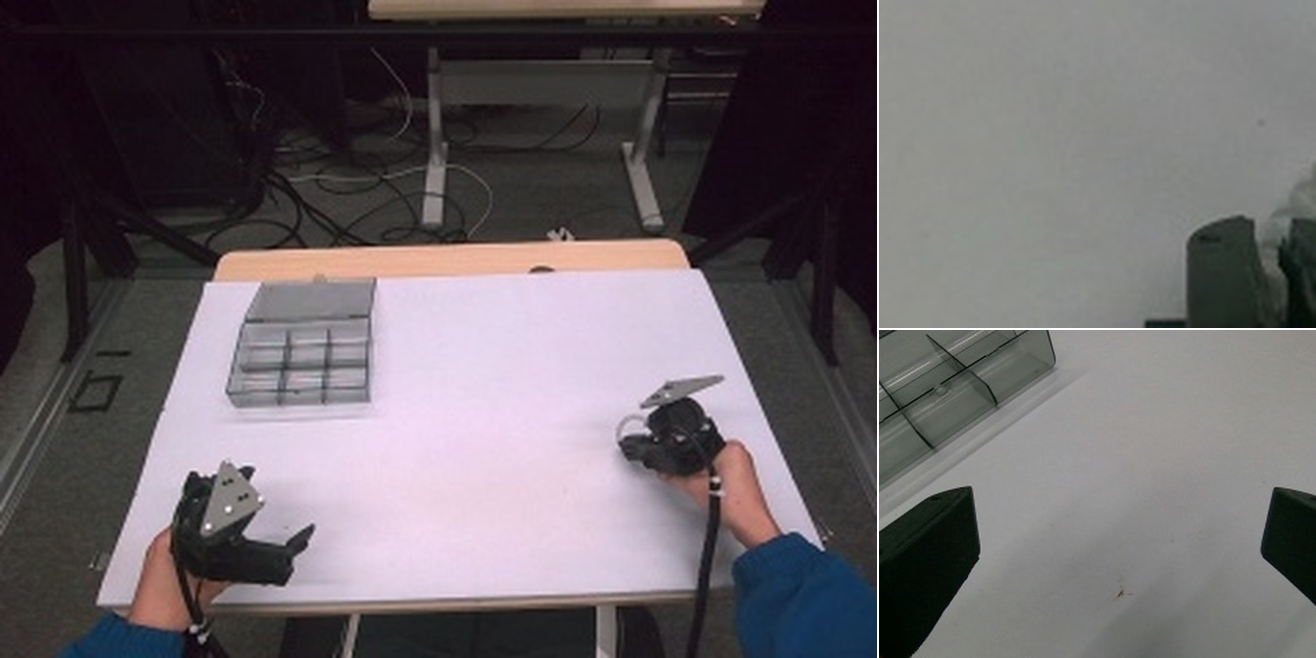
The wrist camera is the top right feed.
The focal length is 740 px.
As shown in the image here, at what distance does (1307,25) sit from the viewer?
0.127 m

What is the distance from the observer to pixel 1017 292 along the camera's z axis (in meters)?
0.116

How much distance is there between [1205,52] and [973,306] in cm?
5.7

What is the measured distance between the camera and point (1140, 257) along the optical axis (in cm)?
11.5

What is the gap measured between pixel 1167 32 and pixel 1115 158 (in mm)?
25

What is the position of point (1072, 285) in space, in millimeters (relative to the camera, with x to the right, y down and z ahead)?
(-4, 19, 115)

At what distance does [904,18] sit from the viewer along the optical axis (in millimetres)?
140

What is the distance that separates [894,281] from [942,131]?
2.6 cm

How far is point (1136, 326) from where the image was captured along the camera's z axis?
108mm

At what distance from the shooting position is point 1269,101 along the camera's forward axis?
122 millimetres

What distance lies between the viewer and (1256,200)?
0.353 feet

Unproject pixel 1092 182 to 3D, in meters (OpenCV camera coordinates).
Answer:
(0.000, 0.003, 0.121)

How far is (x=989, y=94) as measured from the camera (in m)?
0.131

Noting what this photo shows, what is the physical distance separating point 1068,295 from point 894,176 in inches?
1.42

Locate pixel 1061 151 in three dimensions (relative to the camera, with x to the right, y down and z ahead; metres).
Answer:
(-0.005, -0.002, 0.124)

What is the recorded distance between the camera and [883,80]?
13.5 centimetres
